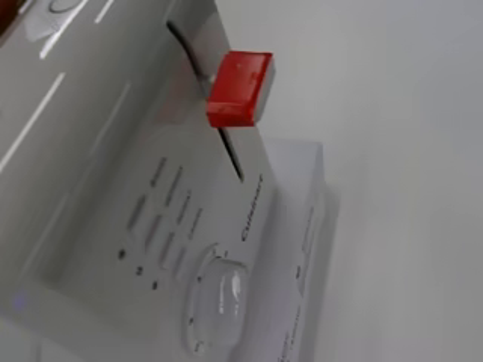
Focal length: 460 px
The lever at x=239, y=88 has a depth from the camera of 6.9 in.
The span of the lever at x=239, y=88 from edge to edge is 0.8 in.
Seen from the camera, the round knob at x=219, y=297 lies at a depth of 8.5 in.
